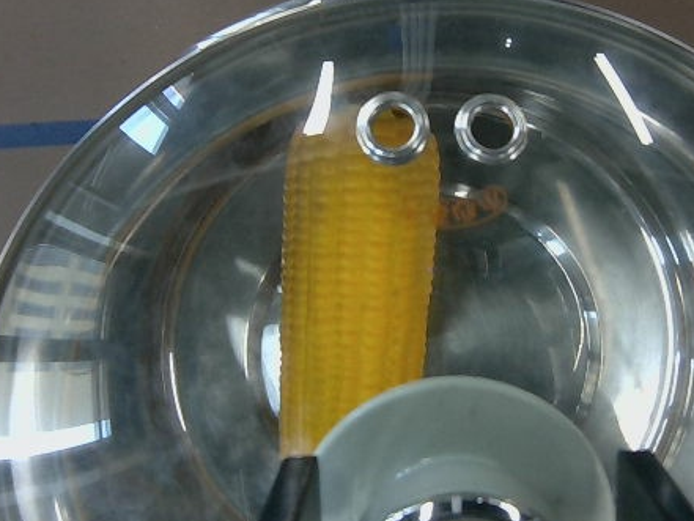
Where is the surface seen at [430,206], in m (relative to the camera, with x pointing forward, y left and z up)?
(0.223, -0.026, 0.017)

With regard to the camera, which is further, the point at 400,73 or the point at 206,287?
the point at 206,287

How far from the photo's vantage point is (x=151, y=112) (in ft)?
0.597

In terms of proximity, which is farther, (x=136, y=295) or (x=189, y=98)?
(x=136, y=295)

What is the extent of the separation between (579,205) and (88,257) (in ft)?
0.520

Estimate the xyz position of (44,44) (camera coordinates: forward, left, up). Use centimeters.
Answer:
(30.6, 12.4, 8.9)

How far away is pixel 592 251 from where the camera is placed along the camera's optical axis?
258 mm

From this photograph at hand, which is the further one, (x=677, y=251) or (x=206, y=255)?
(x=206, y=255)

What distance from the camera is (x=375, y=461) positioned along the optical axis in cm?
15.4

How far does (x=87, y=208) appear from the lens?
0.191 meters

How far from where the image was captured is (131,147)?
7.32 inches

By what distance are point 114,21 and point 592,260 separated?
214 mm

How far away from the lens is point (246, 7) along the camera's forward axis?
0.975 feet

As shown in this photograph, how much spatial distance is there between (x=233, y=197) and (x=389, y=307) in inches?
2.42

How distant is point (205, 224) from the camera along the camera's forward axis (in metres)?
0.237

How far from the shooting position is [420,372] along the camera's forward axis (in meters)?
0.239

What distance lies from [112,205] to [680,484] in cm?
20.0

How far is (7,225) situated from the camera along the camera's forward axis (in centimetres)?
32.4

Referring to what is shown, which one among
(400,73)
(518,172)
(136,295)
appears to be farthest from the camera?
(518,172)

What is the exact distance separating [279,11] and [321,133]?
0.042 m

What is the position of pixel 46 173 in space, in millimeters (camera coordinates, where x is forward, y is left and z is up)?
(319, 126, 37)

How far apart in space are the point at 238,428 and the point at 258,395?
0.52 inches

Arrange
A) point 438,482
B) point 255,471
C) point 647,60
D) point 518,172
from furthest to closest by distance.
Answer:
point 255,471
point 518,172
point 647,60
point 438,482
